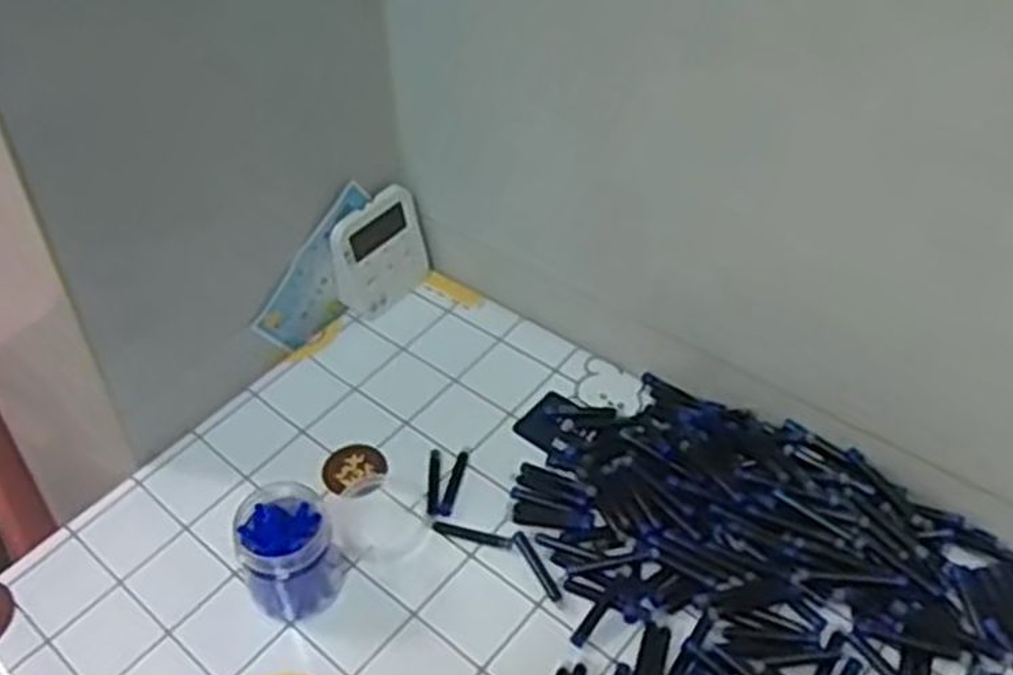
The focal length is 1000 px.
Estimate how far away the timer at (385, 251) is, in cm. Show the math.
Edges: (336, 285), (419, 222)
Real size ≈ 7.7 cm
Apparent size = √((419 - 336)² + (285 - 222)²) = 104 px
Depth = focal length · real size / apparent size = 1000 · 7.7 / 104 = 74.0 cm
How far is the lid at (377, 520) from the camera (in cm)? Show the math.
Edges: (359, 480), (400, 561)
Real size ≈ 5.4 cm
Apparent size = √((400 - 359)² + (561 - 480)²) = 91 px
Depth = focal length · real size / apparent size = 1000 · 5.4 / 91 = 59.3 cm
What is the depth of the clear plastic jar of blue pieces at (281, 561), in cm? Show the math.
Edges: (288, 482), (288, 623)
Real size ≈ 7.7 cm
Apparent size = 623 - 482 = 141 px
Depth = focal length · real size / apparent size = 1000 · 7.7 / 141 = 54.6 cm
